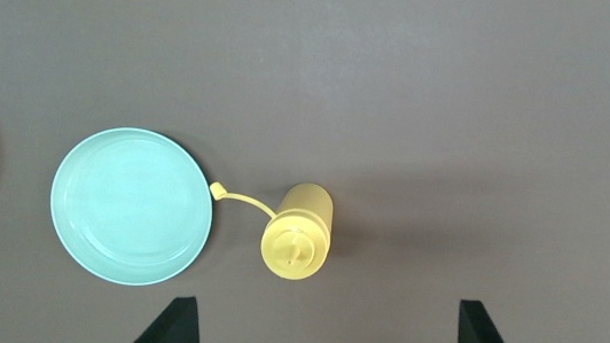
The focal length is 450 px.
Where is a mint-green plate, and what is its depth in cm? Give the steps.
Pixel: (131, 199)
Edge pixels: (52, 207), (211, 207)
Span in pixels = 211 − 52 = 159 px
Physical span ≈ 19.7 cm
Depth = focal length × physical span / span in pixels = 450 × 19.7 / 159 = 55.8 cm
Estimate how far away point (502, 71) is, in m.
0.548
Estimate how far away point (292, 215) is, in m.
0.408
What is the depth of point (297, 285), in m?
0.581
